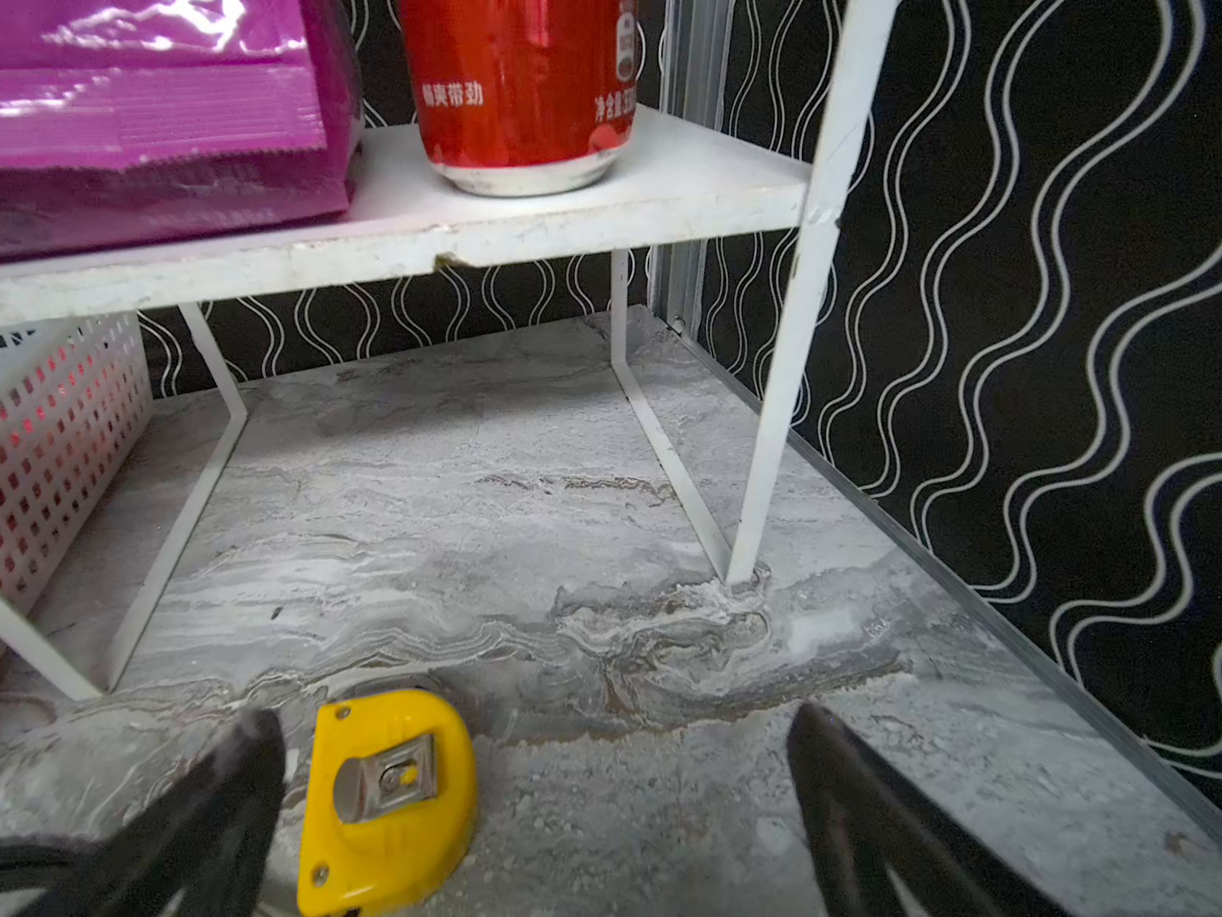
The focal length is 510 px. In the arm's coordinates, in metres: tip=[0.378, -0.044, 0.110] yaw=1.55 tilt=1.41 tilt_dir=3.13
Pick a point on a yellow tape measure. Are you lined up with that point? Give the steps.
Yellow tape measure: pixel (390, 791)
Spot straight below the gripper: (556, 916)
Error right in the picture ≈ -0.052 m
Error up in the picture ≈ 0.025 m
Picture right, in the arm's axes = (cos(yaw), sin(yaw)) = (cos(1.55), sin(1.55)) = (0.021, 1.000)
Picture up, in the arm's axes = (-sin(yaw), cos(yaw)) = (-1.000, 0.021)
Move = error right × picture right + error up × picture up = -0.052 × (0.021, 1.000) + 0.025 × (-1.000, 0.021) = (-0.026, -0.051) m
New position = tip + move = (0.378, -0.044) + (-0.026, -0.051) = (0.352, -0.095) m
Distance to move = √((-0.026)² + (-0.051)²) = 0.057 m
Lined up (within 0.02 m)? 0.057 ≥ 0.02, so no
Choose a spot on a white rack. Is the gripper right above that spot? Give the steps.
White rack: pixel (690, 183)
Spot straight below the gripper: (556, 916)
Error right in the picture ≈ 0.051 m
Error up in the picture ≈ 0.119 m
Picture right, in the arm's axes = (cos(yaw), sin(yaw)) = (cos(1.55), sin(1.55)) = (0.021, 1.000)
Picture up, in the arm's axes = (-sin(yaw), cos(yaw)) = (-1.000, 0.021)
Move = error right × picture right + error up × picture up = 0.051 × (0.021, 1.000) + 0.119 × (-1.000, 0.021) = (-0.118, 0.053) m
New position = tip + move = (0.378, -0.044) + (-0.118, 0.053) = (0.260, 0.009) m
Distance to move = √((-0.118)² + 0.053²) = 0.129 m
Lined up (within 0.02 m)? 0.129 ≥ 0.02, so no
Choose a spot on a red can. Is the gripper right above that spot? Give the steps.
Red can: pixel (522, 71)
Spot straight below the gripper: (556, 916)
Error right in the picture ≈ 0.003 m
Error up in the picture ≈ 0.109 m
Picture right, in the arm's axes = (cos(yaw), sin(yaw)) = (cos(1.55), sin(1.55)) = (0.021, 1.000)
Picture up, in the arm's axes = (-sin(yaw), cos(yaw)) = (-1.000, 0.021)
Move = error right × picture right + error up × picture up = 0.003 × (0.021, 1.000) + 0.109 × (-1.000, 0.021) = (-0.109, 0.005) m
New position = tip + move = (0.378, -0.044) + (-0.109, 0.005) = (0.269, -0.039) m
Distance to move = √((-0.109)² + 0.005²) = 0.109 m
Lined up (within 0.02 m)? 0.109 ≥ 0.02, so no
